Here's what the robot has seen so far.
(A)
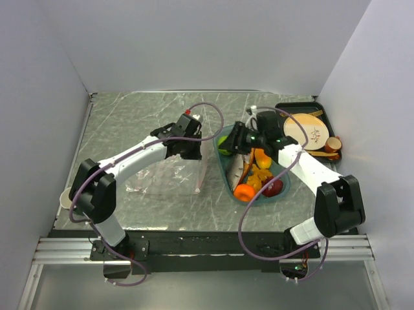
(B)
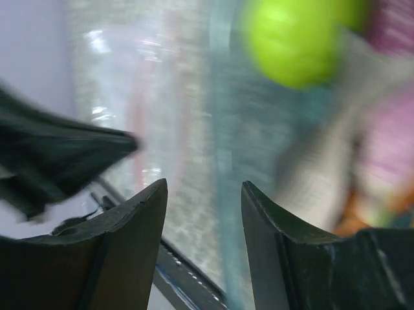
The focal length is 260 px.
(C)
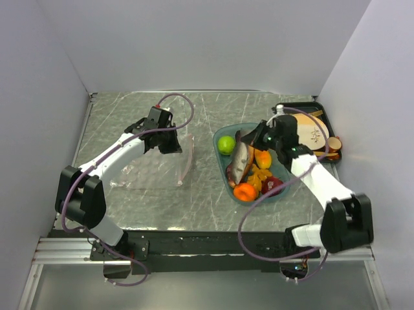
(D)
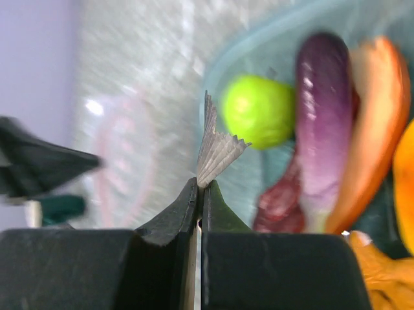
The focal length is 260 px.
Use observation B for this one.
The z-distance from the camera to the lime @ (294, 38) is 5.8 inches.
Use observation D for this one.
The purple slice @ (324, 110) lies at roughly 7.8 inches from the camera.
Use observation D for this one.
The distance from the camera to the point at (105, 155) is 23.5 inches.
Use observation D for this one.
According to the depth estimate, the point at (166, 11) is 17.4 inches from the camera.
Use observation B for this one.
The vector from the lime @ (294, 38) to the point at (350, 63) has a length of 1.4 inches.
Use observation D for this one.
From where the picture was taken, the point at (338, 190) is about 7.8 inches away.
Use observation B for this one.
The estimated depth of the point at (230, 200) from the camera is 13.0 inches.
